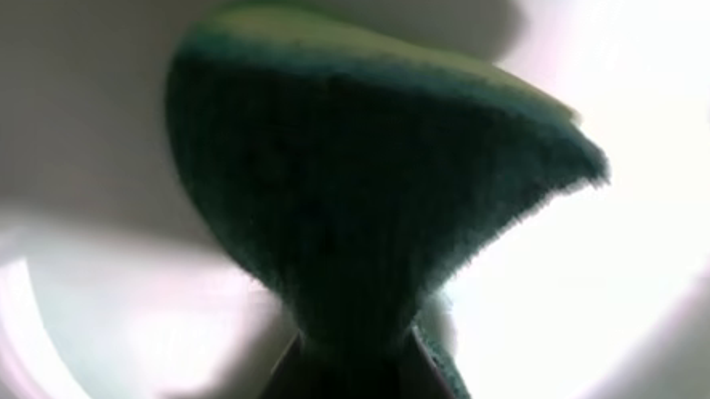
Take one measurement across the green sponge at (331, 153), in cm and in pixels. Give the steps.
Actual size ≈ 5.9 cm
Edges: (218, 241), (460, 56)
Size in pixels = √((460 − 218)² + (241 − 56)²) = 305 px
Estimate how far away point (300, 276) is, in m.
0.090
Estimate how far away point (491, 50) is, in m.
0.101
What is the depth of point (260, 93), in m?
0.090
